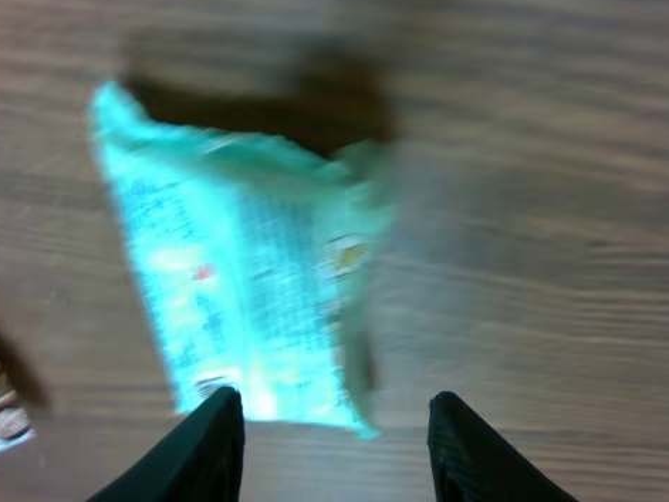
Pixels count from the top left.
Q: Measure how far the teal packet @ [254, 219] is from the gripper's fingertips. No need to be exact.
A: 5 centimeters
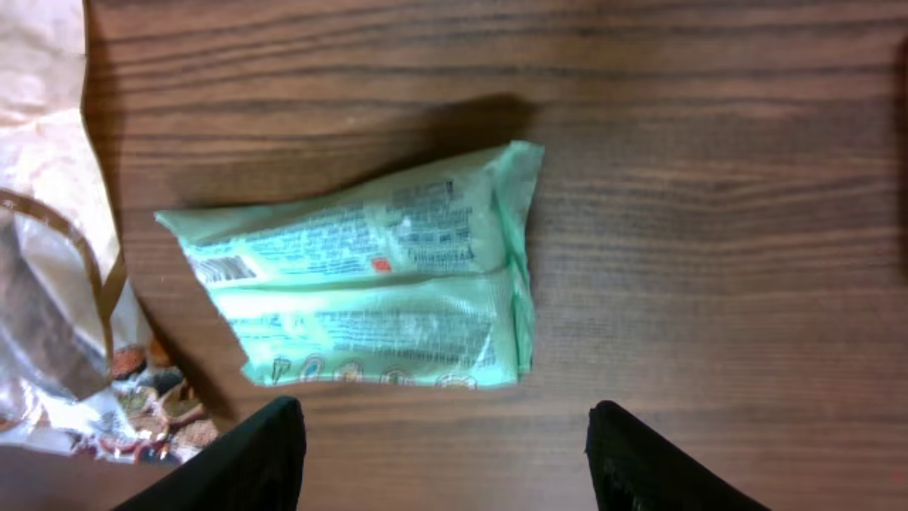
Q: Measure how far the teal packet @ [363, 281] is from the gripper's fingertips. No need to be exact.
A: 6 centimeters
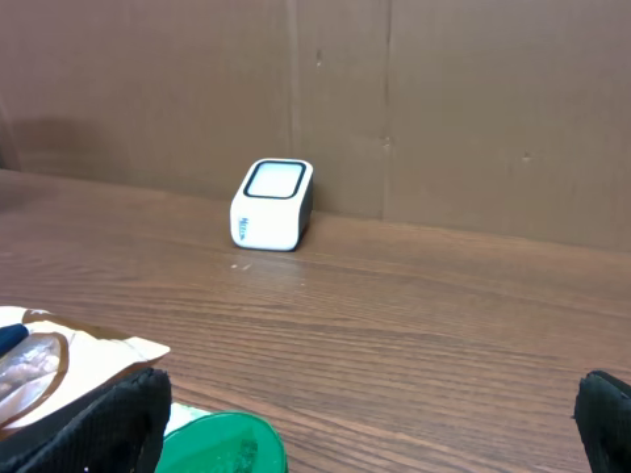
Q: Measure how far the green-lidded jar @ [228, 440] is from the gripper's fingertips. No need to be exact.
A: 14 centimeters
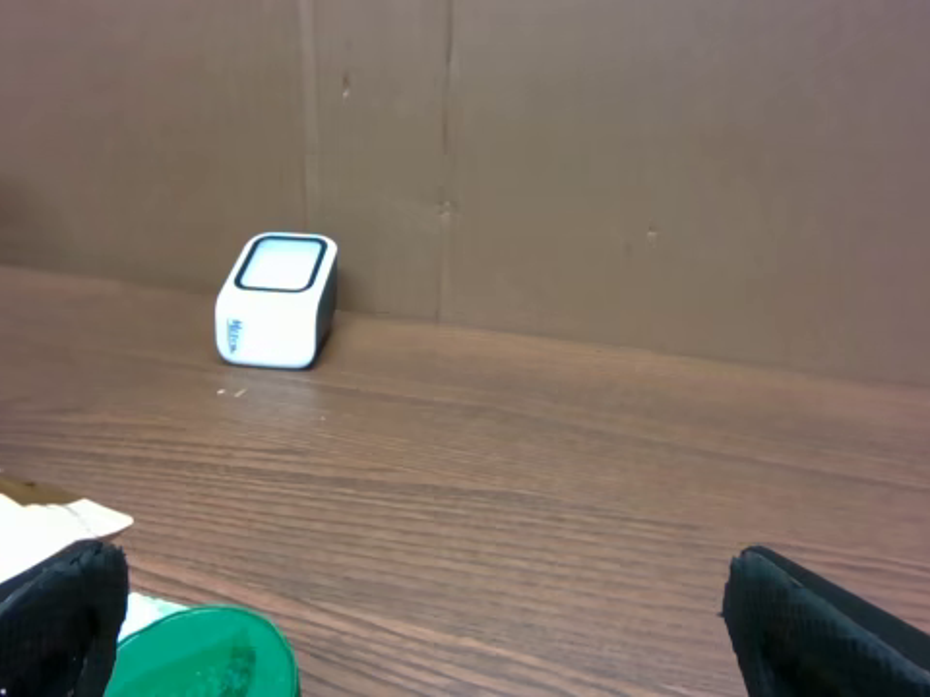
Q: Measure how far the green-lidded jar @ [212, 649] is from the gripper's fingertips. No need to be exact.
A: 14 centimeters
